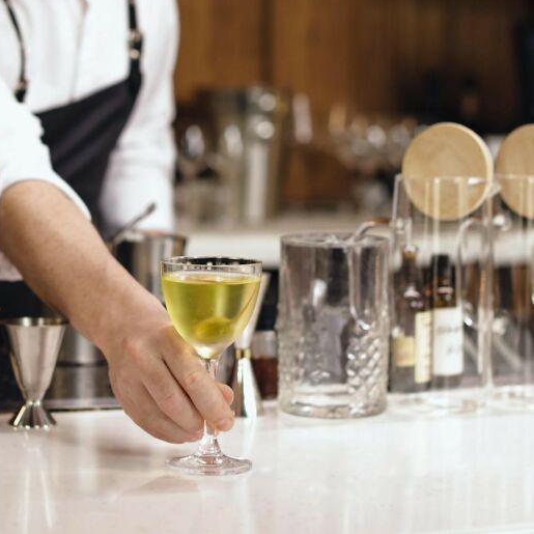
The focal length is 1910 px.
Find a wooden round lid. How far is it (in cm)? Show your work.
Pixel: (447, 164)
Opposite edges: (443, 219), (452, 123)
Size in pixels = sqrt((452 - 443)^2 + (219 - 123)^2) = 96 px
Real size ≈ 7.7 cm
Depth = focal length * real size / size in pixels = 1910 * 7.7 / 96 = 153.2 cm
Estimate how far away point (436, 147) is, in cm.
154.9
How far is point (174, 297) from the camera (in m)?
1.328
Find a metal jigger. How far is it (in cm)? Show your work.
Pixel: (245, 365)
Opposite edges: (242, 416), (262, 273)
Size in pixels = sqrt((262 - 242)^2 + (416 - 273)^2) = 144 px
Real size ≈ 11.4 cm
Depth = focal length * real size / size in pixels = 1910 * 11.4 / 144 = 151.2 cm
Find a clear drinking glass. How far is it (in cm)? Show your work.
Pixel: (211, 332)
Opposite edges: (208, 473), (211, 257)
Size in pixels = sqrt((211 - 208)^2 + (473 - 257)^2) = 216 px
Real size ≈ 15.0 cm
Depth = focal length * real size / size in pixels = 1910 * 15.0 / 216 = 132.6 cm
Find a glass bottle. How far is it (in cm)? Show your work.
Pixel: (410, 330)
Opposite edges: (410, 245), (410, 391)
Size in pixels = 391 - 245 = 146 px
Real size ≈ 11.8 cm
Depth = focal length * real size / size in pixels = 1910 * 11.8 / 146 = 154.4 cm
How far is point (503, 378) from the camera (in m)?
1.613
